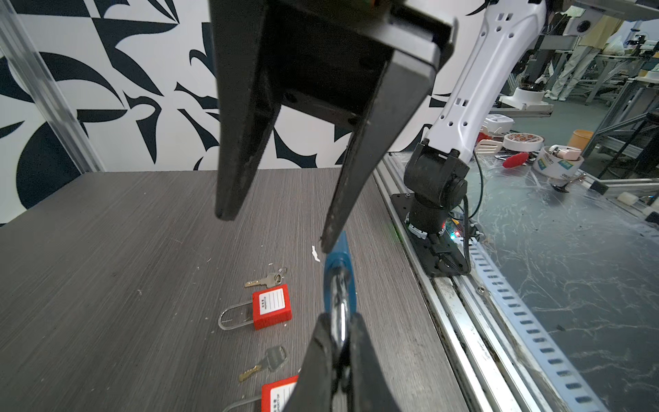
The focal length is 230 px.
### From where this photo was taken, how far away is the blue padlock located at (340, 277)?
9.5 cm

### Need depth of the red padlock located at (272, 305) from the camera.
28.9 cm

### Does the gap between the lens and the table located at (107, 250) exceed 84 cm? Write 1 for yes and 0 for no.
0

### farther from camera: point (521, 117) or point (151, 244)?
Point (521, 117)

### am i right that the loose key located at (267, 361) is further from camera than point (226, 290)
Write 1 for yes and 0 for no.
0

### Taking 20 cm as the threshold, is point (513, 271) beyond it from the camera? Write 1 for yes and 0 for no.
1

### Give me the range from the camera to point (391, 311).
31.0 cm

